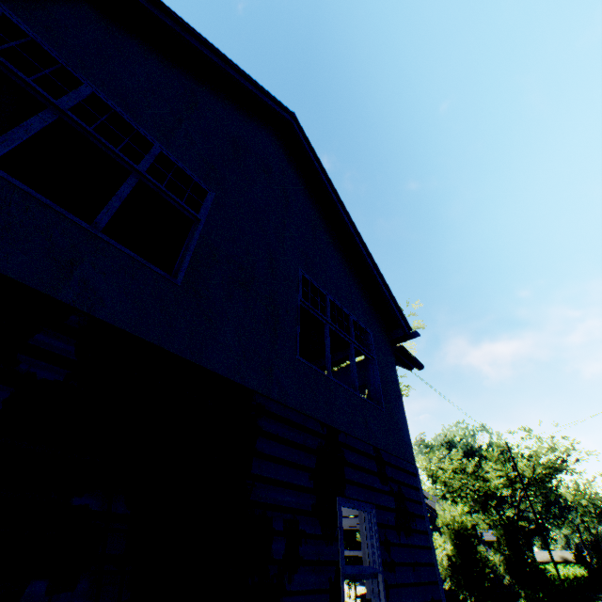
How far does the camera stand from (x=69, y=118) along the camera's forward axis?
3.35 m

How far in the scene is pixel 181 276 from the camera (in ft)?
11.8

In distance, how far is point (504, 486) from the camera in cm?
2922

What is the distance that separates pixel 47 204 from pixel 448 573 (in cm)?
2420

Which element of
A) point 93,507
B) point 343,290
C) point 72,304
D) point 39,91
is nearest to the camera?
point 93,507

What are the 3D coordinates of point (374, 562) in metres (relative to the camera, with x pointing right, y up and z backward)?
(1.04, -3.70, -4.25)

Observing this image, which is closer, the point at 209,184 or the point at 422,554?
the point at 209,184

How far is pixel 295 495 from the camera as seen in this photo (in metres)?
3.60

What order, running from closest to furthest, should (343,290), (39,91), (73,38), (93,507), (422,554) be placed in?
(93,507) → (39,91) → (73,38) → (422,554) → (343,290)

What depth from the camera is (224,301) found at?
402 cm

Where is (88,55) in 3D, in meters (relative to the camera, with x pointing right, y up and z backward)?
(-2.78, 3.21, -3.95)

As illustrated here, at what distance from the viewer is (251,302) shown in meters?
4.46

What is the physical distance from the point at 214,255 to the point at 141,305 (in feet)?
4.71

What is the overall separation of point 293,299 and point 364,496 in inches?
131

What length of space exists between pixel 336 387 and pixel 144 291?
139 inches

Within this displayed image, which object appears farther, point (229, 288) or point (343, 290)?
point (343, 290)

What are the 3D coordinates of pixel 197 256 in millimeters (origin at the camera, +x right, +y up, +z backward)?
(-1371, 589, -3971)

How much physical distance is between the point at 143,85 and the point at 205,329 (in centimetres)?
399

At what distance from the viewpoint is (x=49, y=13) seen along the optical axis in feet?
12.2

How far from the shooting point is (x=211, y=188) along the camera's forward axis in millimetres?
4855

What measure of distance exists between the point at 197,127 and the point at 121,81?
1.26 meters

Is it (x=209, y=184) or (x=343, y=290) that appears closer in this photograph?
(x=209, y=184)

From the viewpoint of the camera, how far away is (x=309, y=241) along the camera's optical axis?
7082 millimetres
